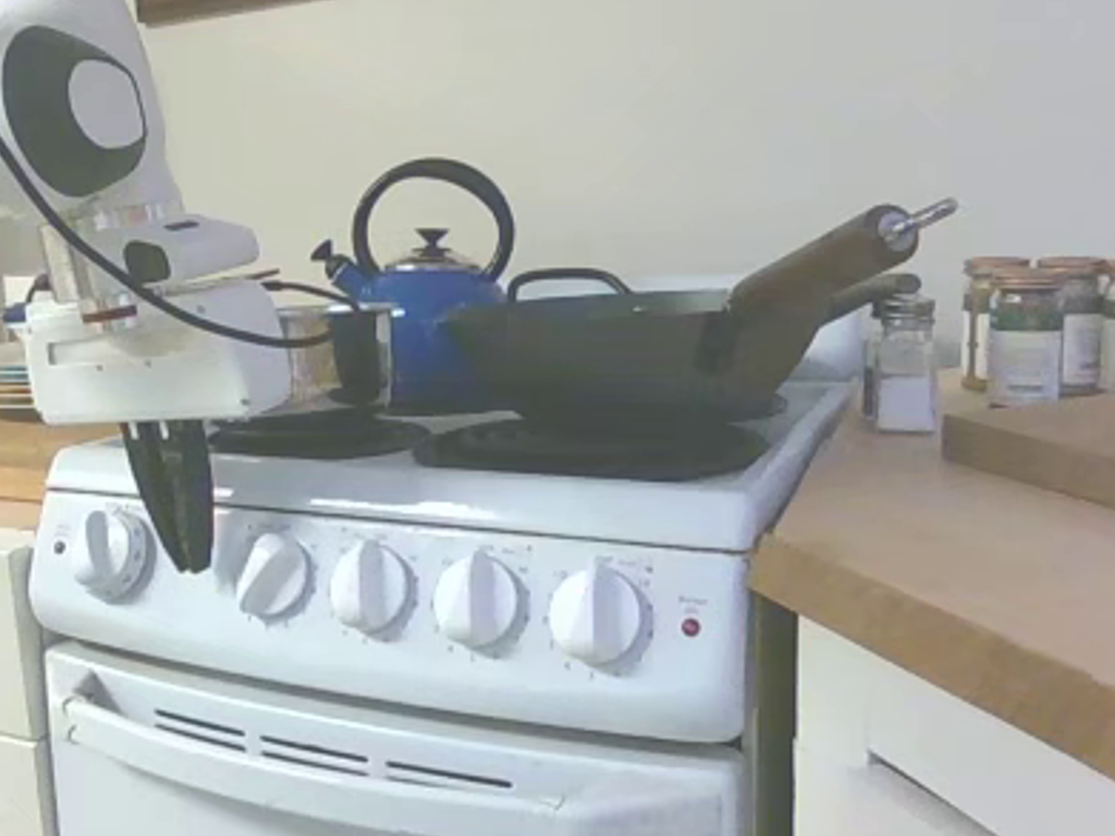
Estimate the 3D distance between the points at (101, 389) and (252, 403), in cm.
12.2
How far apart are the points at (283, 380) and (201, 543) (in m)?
0.13
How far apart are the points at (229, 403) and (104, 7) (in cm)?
22.9
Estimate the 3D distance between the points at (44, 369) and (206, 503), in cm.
13.6
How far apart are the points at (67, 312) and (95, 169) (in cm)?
15.3
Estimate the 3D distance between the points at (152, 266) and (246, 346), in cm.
6.6
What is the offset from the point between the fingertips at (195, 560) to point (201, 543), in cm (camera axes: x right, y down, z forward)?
0.5, -1.2, -1.0
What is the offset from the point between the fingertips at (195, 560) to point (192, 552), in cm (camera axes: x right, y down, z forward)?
0.1, -0.8, -1.5
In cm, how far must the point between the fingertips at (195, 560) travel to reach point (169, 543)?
2.0
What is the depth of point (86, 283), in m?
0.63
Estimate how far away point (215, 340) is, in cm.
61.1
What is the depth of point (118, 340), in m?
0.67
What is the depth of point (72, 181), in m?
0.55
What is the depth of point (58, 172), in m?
0.54
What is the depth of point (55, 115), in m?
0.53
